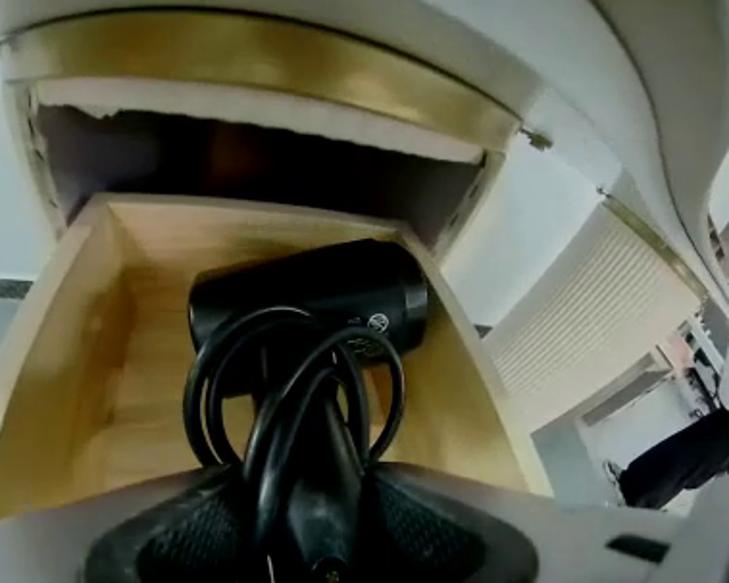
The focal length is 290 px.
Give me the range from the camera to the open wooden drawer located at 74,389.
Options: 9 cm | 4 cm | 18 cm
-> 9 cm
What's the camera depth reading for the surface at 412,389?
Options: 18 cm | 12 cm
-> 18 cm
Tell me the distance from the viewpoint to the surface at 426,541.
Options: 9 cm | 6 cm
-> 6 cm
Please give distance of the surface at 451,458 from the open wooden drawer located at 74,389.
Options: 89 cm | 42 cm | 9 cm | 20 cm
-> 20 cm
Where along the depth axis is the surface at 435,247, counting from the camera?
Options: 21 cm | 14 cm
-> 21 cm
